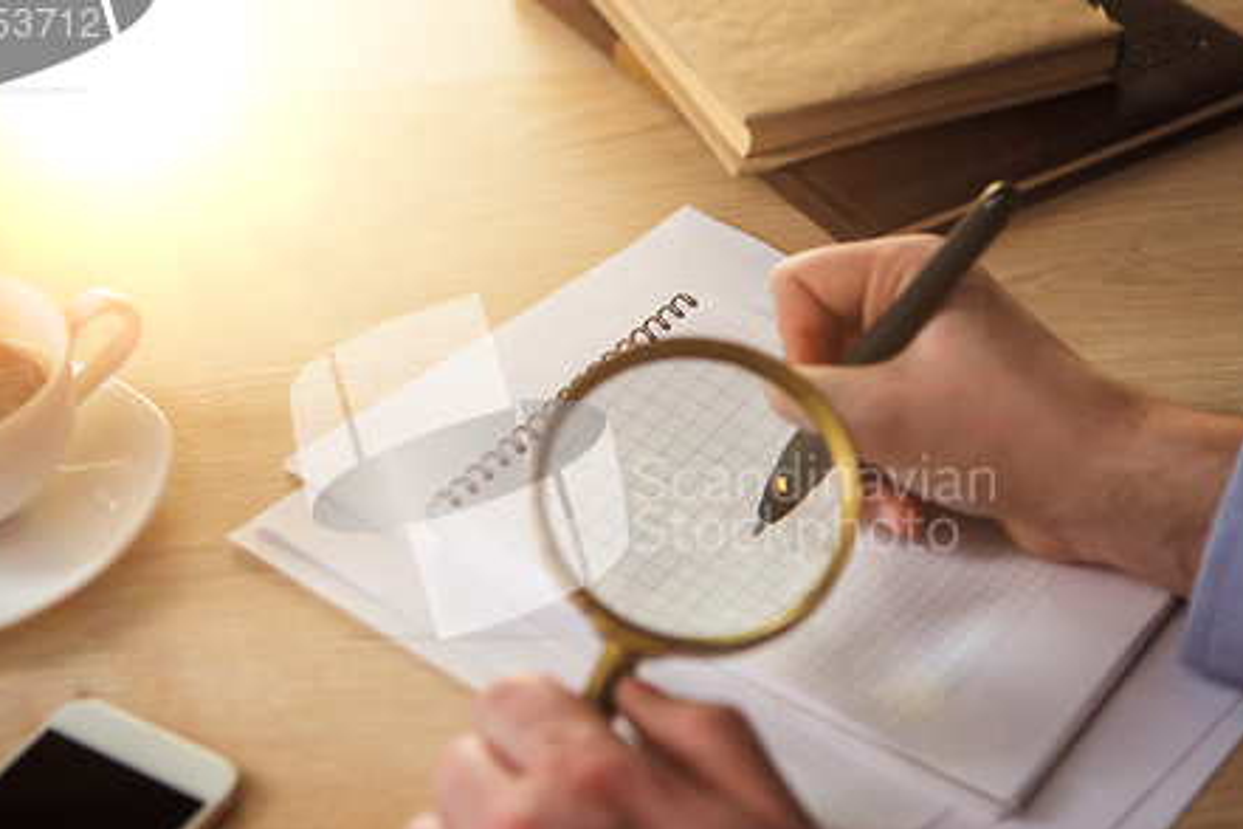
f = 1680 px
The spiral binding — depth? -> About 0.494 meters.
The point at 283,604 vs the point at 260,201, which is nearer the lens? -> That's the point at 283,604.
Give me the range from the camera to the black pen. -> It's 0.456 meters away.
Which would the camera see as farther away: the magnifying glass or the point at 703,807? -> The magnifying glass is further.
What is the depth value of the point at 1010,353? -> Looks like 0.460 meters.
The black pen at 892,342 and the magnifying glass at 689,503: distance? -> Just about 0.070 meters.
